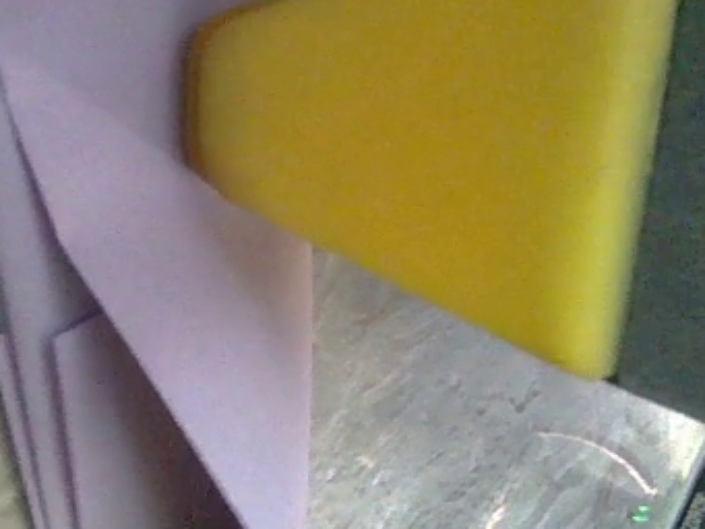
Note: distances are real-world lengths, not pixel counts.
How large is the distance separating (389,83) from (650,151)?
0.062 feet

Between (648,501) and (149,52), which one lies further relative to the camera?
(648,501)

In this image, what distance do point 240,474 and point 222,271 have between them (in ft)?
0.074

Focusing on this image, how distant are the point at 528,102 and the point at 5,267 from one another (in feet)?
0.136

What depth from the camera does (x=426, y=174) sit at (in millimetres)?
62

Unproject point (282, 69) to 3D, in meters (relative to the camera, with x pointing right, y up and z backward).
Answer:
(-0.006, 0.016, -0.067)

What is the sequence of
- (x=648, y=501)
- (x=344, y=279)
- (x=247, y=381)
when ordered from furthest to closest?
(x=648, y=501)
(x=344, y=279)
(x=247, y=381)

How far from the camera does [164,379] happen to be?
76 mm

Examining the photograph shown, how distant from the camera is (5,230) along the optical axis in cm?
6.2

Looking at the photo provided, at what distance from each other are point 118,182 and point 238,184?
11mm

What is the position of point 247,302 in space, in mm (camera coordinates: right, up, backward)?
(-11, -4, -85)

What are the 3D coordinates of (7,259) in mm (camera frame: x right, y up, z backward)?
(-28, 0, -62)

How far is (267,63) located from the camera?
0.221ft

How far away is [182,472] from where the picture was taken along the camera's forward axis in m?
0.083

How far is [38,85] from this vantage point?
0.203ft

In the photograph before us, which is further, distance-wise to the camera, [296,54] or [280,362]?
[280,362]

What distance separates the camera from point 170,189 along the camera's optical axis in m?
0.075

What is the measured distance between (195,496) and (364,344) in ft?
0.124

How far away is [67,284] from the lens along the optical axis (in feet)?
0.221

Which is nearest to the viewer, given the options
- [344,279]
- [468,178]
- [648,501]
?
[468,178]

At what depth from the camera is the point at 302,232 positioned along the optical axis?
69 millimetres

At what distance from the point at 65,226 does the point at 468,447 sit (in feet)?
0.344

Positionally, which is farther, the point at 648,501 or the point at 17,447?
the point at 648,501
